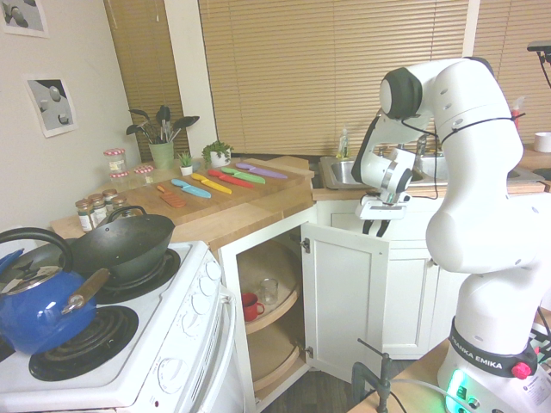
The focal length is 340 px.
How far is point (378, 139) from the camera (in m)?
0.915
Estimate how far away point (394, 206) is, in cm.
117.9
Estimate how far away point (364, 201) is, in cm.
113.0
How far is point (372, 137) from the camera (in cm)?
92.7
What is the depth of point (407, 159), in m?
1.045
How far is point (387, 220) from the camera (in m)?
1.207
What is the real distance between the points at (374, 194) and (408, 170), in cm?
15.8
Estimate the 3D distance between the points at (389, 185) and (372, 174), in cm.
6.1
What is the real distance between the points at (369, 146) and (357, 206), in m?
0.262
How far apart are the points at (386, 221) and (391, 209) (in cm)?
5.6
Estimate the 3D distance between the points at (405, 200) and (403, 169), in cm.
18.3
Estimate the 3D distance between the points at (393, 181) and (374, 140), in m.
0.155
